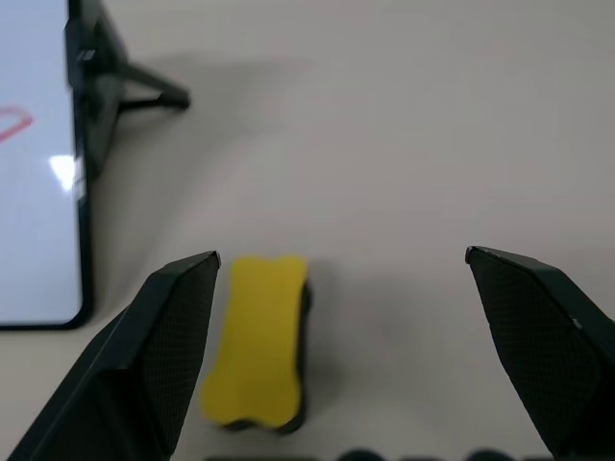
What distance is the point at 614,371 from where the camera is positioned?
0.187ft

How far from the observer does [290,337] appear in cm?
14.0

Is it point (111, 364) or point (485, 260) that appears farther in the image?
point (485, 260)

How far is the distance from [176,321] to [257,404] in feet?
0.240

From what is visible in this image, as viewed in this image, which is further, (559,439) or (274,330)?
(274,330)

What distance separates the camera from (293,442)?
14.0cm

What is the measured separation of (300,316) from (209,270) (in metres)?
0.062

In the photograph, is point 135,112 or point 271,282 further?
point 135,112

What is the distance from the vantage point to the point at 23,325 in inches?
6.45

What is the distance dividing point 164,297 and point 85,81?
0.472ft

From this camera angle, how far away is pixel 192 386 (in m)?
0.082

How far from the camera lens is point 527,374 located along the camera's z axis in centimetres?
7.5

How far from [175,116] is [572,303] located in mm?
212

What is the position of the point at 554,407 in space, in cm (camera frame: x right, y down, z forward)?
(4.5, 3.2, 6.8)

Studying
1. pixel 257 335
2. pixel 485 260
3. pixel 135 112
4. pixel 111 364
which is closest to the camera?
pixel 111 364

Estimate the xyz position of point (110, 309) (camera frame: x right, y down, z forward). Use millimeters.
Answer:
(-86, 36, 169)

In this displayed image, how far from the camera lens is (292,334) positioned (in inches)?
5.51

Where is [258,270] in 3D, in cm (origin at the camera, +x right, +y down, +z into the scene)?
(-1.8, 1.6, 15.3)

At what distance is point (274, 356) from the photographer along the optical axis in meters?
0.137

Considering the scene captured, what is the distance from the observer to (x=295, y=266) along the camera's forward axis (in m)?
0.152

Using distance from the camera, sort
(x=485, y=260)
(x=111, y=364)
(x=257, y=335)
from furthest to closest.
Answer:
(x=257, y=335), (x=485, y=260), (x=111, y=364)

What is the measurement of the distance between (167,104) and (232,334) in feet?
0.472

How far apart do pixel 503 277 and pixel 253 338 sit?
0.089 m
